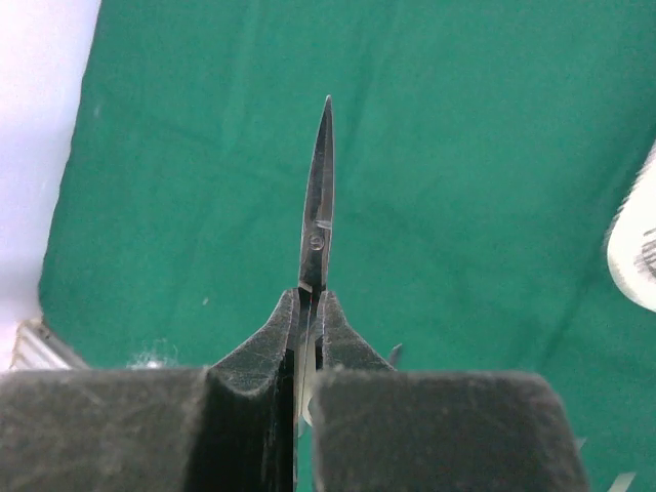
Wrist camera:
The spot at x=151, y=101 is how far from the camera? 42.6 centimeters
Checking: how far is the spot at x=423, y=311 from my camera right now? 29.0 centimeters
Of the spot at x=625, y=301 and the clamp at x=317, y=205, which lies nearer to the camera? the clamp at x=317, y=205
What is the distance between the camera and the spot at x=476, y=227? 27.2 centimeters
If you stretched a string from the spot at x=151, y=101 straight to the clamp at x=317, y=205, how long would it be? 37.2 centimeters
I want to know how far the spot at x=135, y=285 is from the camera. 44.5 centimeters
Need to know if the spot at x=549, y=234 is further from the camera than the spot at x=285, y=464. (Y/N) Y
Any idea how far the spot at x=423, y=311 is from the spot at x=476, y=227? 7.0 centimeters
